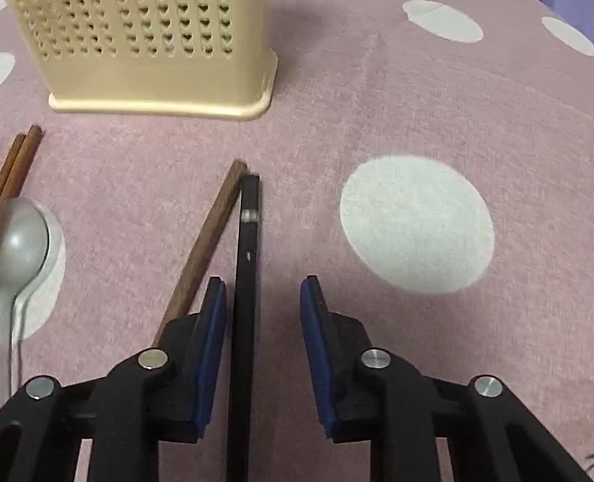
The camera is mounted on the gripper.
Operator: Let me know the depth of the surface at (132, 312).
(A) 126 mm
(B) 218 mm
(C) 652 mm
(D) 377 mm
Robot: (A) 126 mm
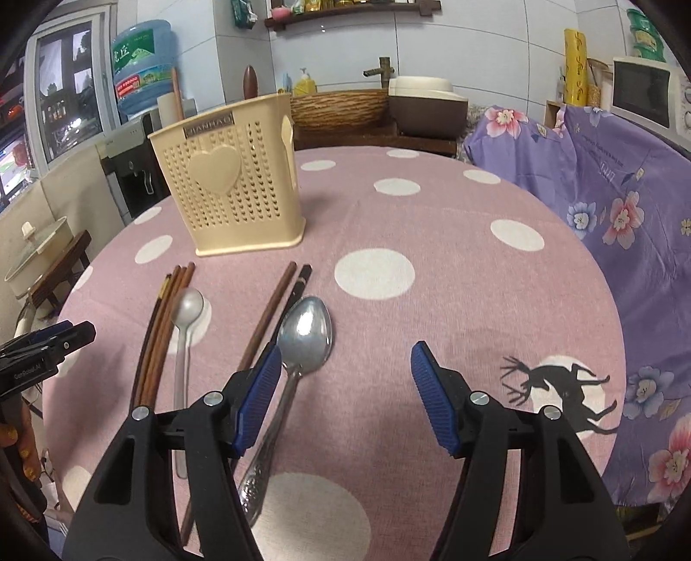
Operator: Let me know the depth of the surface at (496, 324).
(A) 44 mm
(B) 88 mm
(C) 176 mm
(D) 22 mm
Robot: (C) 176 mm
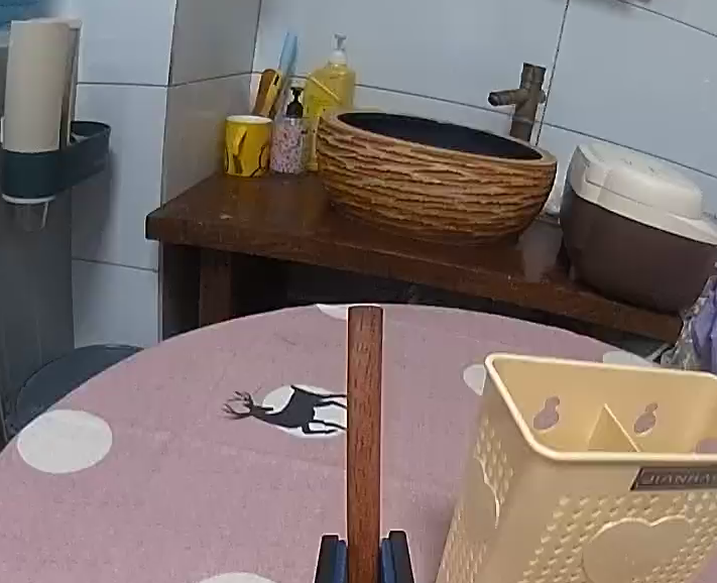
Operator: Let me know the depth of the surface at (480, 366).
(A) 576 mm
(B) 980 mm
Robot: (A) 576 mm
